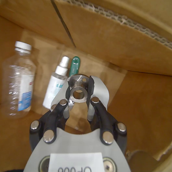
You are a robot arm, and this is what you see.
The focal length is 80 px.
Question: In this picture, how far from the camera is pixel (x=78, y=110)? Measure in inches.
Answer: The camera is 9.1 in from pixel (x=78, y=110).

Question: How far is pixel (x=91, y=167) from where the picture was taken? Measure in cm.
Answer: Approximately 4.4 cm.

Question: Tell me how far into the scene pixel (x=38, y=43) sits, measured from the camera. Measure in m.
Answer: Roughly 0.182 m from the viewpoint.

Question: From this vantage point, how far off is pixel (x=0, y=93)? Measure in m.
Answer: That's 0.164 m.

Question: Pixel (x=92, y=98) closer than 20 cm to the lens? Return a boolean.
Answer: True

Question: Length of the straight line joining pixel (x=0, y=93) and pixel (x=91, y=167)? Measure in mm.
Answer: Approximately 244 mm.

